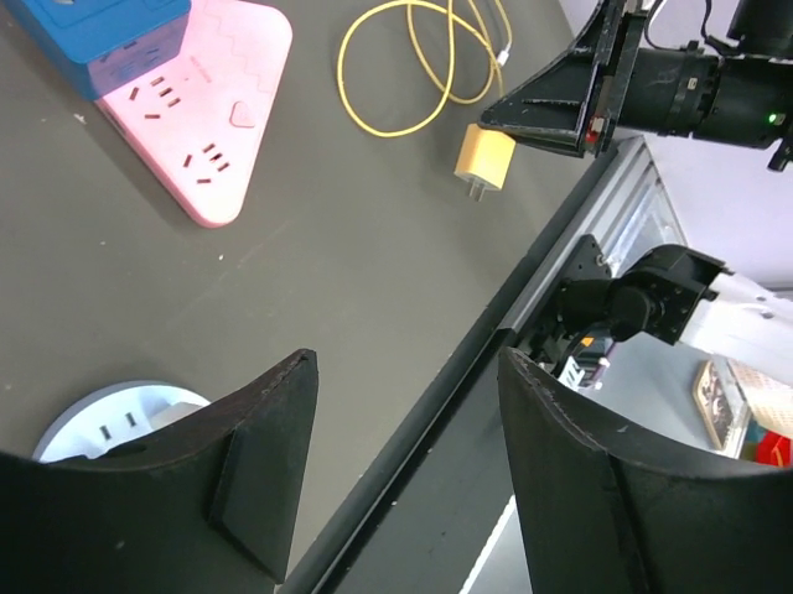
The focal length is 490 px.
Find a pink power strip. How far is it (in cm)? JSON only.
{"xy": [193, 116], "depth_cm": 27.0}
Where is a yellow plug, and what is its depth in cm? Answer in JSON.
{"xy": [486, 154], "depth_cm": 39.2}
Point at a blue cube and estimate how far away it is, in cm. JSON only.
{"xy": [103, 43], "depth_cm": 19.9}
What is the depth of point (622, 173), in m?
0.643
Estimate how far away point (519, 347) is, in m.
0.483
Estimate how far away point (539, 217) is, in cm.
52.8
